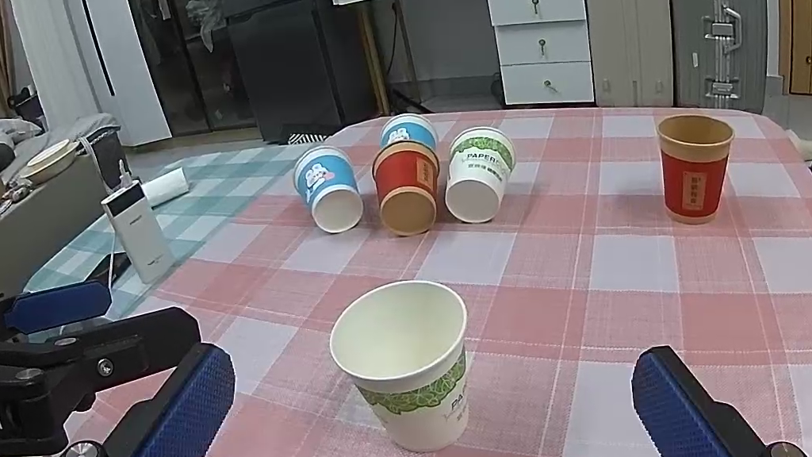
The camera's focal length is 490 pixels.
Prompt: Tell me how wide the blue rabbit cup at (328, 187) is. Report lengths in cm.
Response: ~6.2 cm.

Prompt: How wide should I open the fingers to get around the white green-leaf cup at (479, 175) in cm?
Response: ~6.1 cm.

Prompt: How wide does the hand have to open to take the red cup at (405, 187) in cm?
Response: ~6.0 cm.

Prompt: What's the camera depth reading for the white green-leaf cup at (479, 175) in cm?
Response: ~46.4 cm.

